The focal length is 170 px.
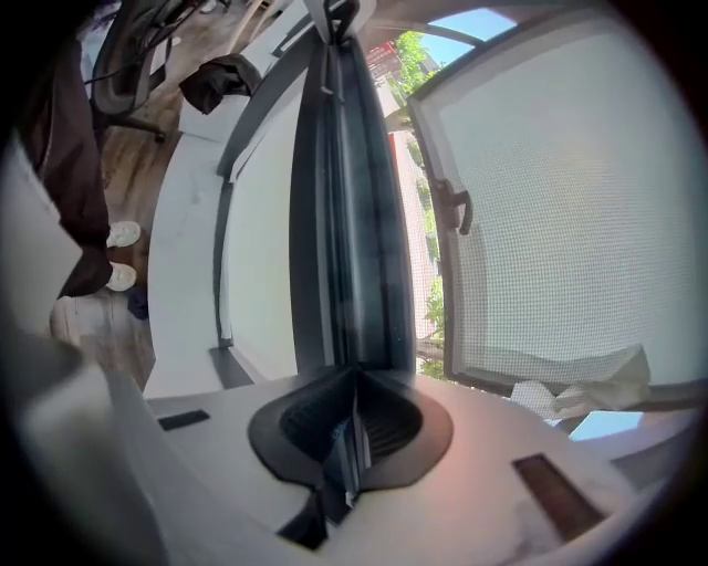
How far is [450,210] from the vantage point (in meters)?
0.323

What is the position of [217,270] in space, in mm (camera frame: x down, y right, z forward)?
(-39, -649, 661)

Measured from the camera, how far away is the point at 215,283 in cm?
65.1

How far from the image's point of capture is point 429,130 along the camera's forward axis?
35.6cm

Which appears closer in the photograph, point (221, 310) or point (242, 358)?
point (242, 358)

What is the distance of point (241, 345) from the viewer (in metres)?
0.569

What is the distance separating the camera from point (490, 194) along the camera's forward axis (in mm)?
270

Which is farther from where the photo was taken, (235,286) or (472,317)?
(235,286)

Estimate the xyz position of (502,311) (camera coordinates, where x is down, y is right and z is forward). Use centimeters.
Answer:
(6.5, 29.2, 26.4)

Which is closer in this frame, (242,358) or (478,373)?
(478,373)

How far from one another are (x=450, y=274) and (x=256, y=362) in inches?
24.17

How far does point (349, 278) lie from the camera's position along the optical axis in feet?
0.364

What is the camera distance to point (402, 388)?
71 mm

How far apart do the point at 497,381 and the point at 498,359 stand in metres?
0.048

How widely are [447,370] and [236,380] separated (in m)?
0.569

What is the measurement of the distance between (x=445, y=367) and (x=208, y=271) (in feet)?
3.165

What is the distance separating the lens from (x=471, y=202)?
30.7 centimetres
